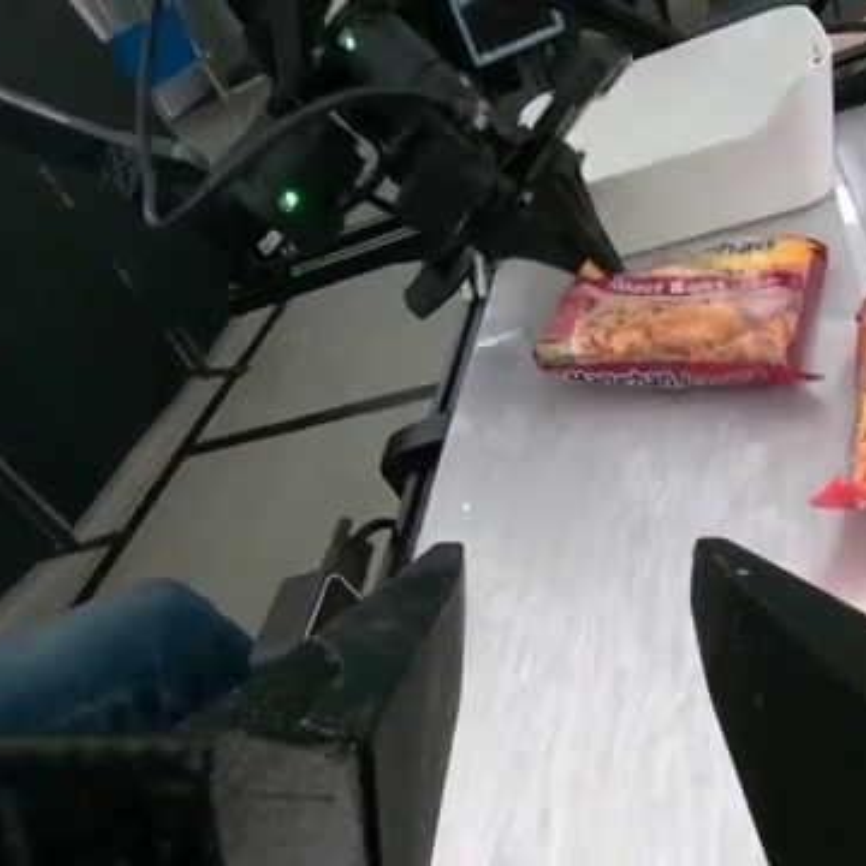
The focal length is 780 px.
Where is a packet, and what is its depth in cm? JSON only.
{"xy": [679, 316], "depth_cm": 36.5}
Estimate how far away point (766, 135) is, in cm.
43.6
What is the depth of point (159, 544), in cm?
204.5
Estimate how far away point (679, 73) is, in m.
0.518
